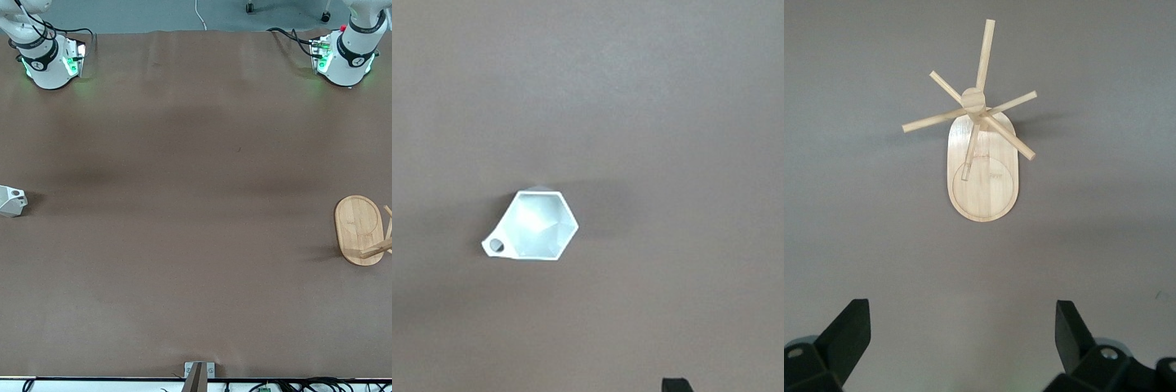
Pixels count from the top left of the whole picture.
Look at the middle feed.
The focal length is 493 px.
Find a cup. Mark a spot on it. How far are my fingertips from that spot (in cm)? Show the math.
Where the fingertips would meet: at (517, 388), depth ≈ 16.4 cm
Cup: at (535, 227), depth ≈ 58.4 cm
Forward = object depth - fingertip depth = 58.4 - 16.4 = 42.0 cm
Right of the fingertips ≈ -0.6 cm
Down from the fingertips ≈ -3.9 cm
Total distance = √(forward² + right² + down²) = √(42.0² + (-0.6)² + (-3.9)²) = 42.2 cm
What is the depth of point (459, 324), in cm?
65.8
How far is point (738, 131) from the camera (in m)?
0.613
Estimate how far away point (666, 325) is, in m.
0.660
